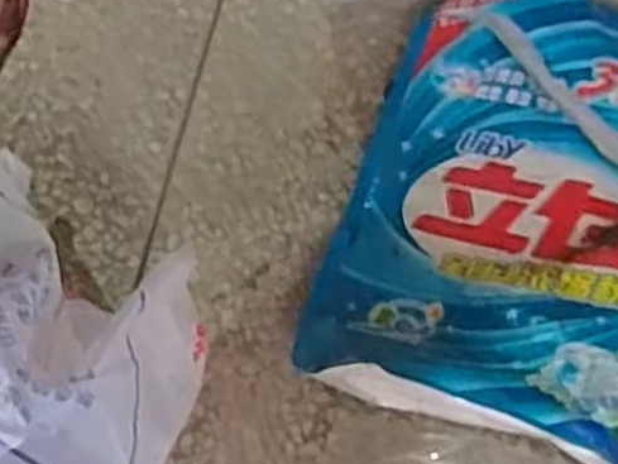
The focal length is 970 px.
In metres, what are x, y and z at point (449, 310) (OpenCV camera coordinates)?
(0.084, 0.047, 0.571)

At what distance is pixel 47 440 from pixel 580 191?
348mm

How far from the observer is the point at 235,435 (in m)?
0.570

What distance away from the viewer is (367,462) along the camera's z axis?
1.816 ft

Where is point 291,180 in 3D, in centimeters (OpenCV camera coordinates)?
(-1.1, -3.3, 62.2)

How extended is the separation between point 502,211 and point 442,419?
5.33 inches

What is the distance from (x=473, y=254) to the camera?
592 mm

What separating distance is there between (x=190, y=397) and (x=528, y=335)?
195 millimetres

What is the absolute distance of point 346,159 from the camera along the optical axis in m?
0.625

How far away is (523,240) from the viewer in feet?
1.938

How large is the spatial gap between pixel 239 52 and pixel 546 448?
0.325 metres

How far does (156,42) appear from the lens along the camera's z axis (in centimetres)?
66.3

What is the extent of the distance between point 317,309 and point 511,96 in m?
0.184

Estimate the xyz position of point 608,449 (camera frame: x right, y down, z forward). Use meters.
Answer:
(0.160, 0.116, 0.504)

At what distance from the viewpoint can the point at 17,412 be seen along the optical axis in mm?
448

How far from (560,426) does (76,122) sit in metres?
0.364

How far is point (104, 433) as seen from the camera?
1.490 feet

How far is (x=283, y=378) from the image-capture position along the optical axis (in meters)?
0.574
